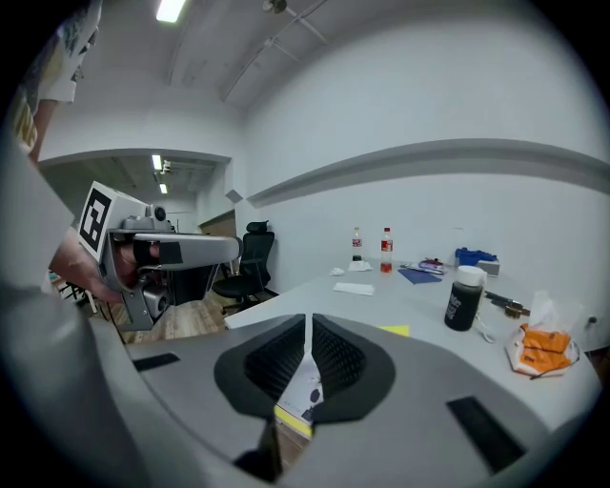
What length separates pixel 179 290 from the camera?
0.474 feet

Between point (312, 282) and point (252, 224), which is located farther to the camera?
point (252, 224)

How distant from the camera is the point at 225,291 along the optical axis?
1322 millimetres

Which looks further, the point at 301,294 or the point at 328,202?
the point at 328,202

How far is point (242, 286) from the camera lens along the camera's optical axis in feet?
4.721

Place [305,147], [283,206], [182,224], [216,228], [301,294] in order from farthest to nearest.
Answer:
[182,224], [216,228], [283,206], [305,147], [301,294]

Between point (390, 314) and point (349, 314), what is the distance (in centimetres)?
12.8

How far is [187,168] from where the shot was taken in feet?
10.374

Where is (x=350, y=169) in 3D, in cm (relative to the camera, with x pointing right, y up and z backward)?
(36.5, 63.0, -108.1)

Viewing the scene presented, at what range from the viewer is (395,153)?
0.785 metres

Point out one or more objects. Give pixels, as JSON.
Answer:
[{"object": "cover", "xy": [303, 396]}]

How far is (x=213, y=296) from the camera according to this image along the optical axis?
2091 millimetres

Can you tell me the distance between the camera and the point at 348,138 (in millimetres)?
897

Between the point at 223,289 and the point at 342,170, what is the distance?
1.615 meters

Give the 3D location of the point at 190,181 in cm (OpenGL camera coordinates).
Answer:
(-407.5, 227.5, -407.5)

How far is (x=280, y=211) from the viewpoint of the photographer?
175.5 cm

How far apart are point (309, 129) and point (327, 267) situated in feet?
4.300

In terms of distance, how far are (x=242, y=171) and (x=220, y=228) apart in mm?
2175
